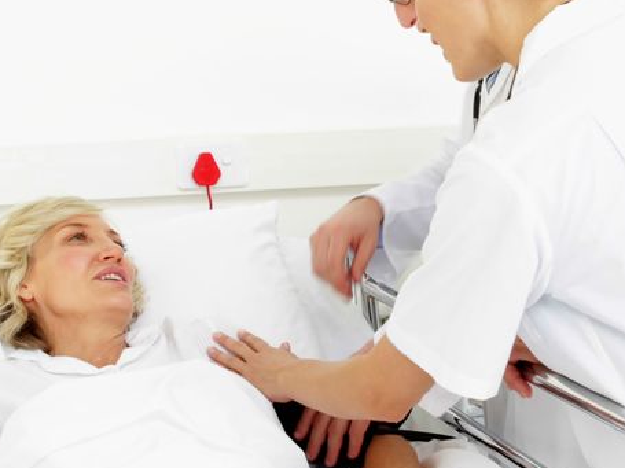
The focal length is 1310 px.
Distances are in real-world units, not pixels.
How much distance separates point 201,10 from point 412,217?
2.07 feet

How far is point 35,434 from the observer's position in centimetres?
176

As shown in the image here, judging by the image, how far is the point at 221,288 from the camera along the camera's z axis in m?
2.30

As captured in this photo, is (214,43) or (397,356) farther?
(214,43)

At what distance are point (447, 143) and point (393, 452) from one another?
66 cm

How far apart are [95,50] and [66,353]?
66 centimetres

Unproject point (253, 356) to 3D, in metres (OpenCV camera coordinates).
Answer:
(-0.09, 0.18, 1.92)

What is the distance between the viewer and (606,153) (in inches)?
54.3

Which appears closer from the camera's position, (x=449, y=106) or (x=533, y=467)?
(x=533, y=467)

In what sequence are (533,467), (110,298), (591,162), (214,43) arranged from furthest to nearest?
(214,43) > (110,298) > (533,467) > (591,162)

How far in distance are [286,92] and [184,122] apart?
213 millimetres

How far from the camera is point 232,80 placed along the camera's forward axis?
2.57m

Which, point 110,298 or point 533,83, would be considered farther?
point 110,298

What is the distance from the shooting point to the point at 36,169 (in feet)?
8.10

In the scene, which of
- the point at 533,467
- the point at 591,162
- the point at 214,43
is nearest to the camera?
the point at 591,162

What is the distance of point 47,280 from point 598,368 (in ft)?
3.23

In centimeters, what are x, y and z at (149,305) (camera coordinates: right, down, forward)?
(-28, 12, 228)

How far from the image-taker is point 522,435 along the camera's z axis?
6.38 feet

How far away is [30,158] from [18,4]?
29 cm

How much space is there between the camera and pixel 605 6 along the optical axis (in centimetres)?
152

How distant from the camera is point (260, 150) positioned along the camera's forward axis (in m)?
2.57

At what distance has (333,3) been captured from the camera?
8.52 ft

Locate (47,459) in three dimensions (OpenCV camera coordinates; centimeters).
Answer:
(-35, 29, 172)
